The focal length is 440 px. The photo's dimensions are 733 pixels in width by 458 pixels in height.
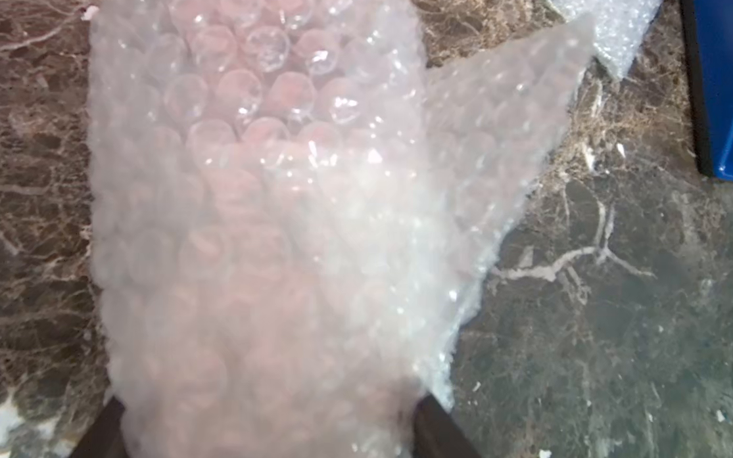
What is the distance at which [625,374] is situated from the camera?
0.933 feet

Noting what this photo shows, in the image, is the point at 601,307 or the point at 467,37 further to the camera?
the point at 601,307

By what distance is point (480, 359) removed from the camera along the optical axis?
225 millimetres

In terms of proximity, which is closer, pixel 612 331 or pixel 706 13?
pixel 612 331

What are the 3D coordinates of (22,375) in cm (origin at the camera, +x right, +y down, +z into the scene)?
(-10.2, 4.2, 12.1)

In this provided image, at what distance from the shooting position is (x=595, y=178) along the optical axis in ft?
0.914

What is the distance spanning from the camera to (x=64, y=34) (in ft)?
0.404

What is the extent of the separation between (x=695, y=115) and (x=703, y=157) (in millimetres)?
26

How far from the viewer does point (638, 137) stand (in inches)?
12.00

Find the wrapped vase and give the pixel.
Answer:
[266,178]

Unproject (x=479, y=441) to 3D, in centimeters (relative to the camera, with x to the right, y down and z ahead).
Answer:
(4.5, 8.4, 22.4)

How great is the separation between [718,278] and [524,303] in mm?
173

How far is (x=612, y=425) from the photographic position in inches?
10.85

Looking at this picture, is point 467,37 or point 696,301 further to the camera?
point 696,301

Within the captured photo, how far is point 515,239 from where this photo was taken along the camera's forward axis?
241 mm

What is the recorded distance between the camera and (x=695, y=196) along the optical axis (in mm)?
335

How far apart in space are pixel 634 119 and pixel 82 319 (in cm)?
31.5

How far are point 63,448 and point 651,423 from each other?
29.0cm
